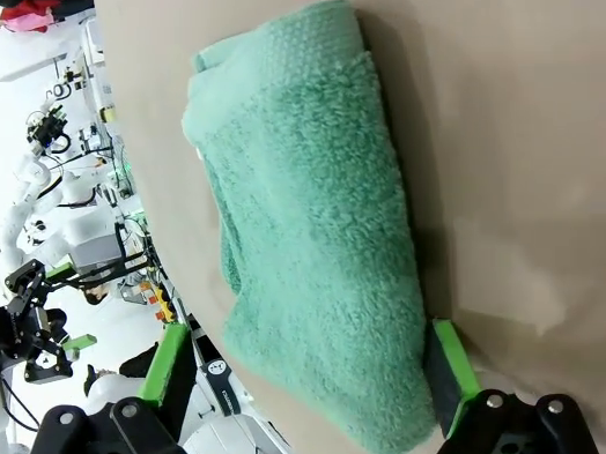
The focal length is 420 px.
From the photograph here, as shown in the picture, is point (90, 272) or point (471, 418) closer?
point (471, 418)

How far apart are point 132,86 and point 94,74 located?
1.305 meters

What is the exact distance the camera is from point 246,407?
78.9 centimetres

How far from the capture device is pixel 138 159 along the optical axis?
24.41 inches

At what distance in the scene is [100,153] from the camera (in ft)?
10.212

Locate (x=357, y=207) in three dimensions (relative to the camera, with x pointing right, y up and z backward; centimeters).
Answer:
(1.6, 0.6, -12.4)

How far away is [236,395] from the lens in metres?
0.771

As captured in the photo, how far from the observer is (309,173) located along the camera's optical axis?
123 millimetres

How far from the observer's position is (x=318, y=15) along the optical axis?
11.0cm

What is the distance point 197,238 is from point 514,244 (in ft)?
1.205

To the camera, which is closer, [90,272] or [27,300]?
[27,300]

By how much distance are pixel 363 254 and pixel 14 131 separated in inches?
201.96

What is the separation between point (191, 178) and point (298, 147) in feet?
0.896

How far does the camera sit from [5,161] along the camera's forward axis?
392.6 cm

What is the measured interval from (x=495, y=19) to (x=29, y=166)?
1.885 meters

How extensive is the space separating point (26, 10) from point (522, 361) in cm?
497.0

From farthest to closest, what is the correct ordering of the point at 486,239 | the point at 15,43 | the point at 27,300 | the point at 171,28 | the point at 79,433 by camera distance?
the point at 15,43 > the point at 27,300 > the point at 171,28 > the point at 486,239 > the point at 79,433

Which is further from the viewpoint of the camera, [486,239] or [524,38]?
[486,239]

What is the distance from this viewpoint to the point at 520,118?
9.3cm

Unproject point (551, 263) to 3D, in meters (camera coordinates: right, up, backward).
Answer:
(0.067, -0.010, -0.100)

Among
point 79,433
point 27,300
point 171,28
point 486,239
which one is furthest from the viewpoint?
point 27,300

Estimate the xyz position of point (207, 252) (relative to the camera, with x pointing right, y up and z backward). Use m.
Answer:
(-0.096, -0.026, -0.415)

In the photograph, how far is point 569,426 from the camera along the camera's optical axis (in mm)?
77
